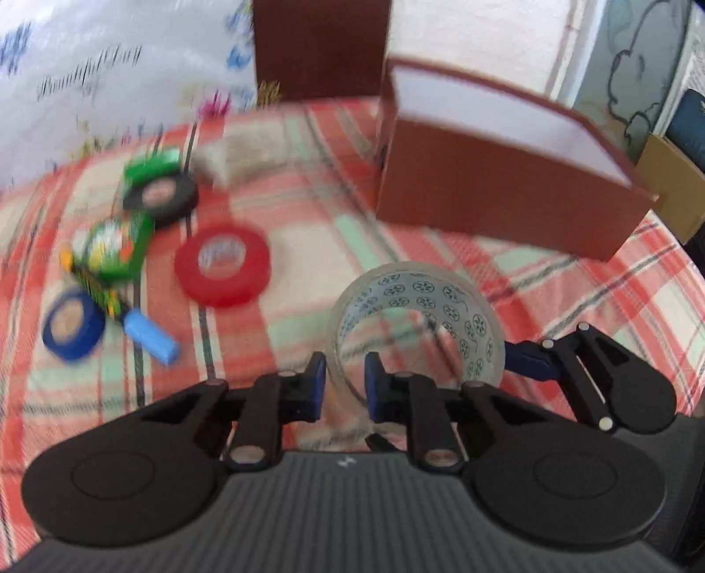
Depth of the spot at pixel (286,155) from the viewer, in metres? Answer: 0.329 metres
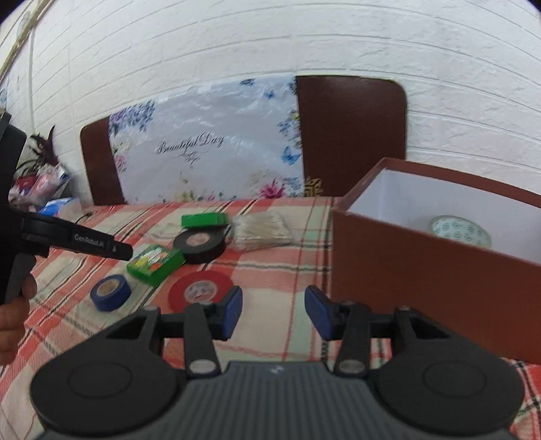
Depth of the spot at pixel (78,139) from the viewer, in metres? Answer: 0.540 metres
